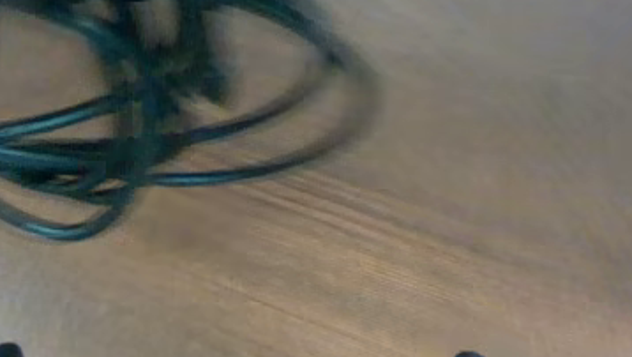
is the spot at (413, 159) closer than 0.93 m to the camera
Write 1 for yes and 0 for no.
1
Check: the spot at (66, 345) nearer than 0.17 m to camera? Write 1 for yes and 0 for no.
0
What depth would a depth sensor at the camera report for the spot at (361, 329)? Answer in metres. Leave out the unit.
0.375
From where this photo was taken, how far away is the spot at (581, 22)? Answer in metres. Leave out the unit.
0.494
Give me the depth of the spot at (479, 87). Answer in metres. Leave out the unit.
0.466
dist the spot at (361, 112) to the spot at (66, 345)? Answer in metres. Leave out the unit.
0.278
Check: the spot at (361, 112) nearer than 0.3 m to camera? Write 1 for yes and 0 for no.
0
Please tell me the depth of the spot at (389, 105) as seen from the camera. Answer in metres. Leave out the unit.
0.463
